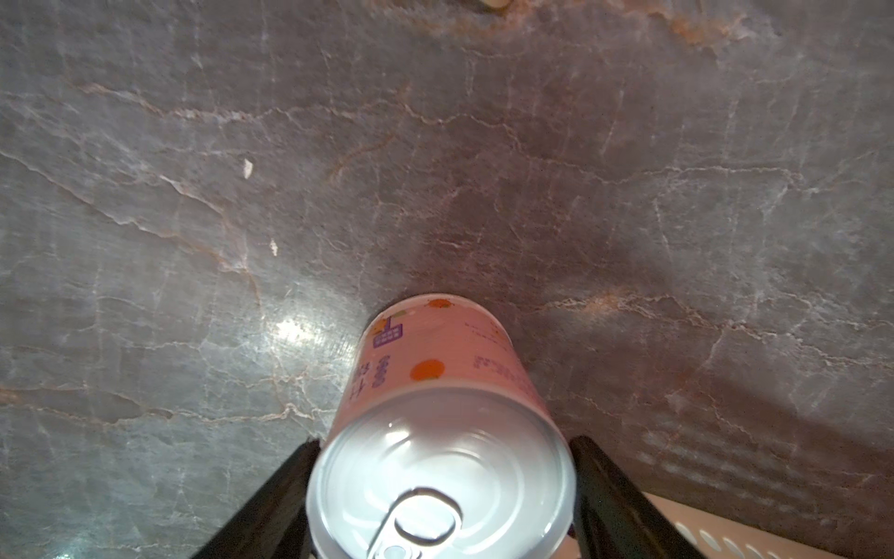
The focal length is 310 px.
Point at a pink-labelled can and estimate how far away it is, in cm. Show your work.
Pixel: (442, 474)
Edge pixels: (332, 426), (556, 426)
Span in pixels = 556 - 332 = 224 px
True span ≈ 5.6 cm
Depth = focal length × true span / span in pixels = 310 × 5.6 / 224 = 7.8 cm
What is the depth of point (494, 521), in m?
0.084
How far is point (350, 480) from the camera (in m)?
0.078
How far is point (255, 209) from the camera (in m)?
0.124
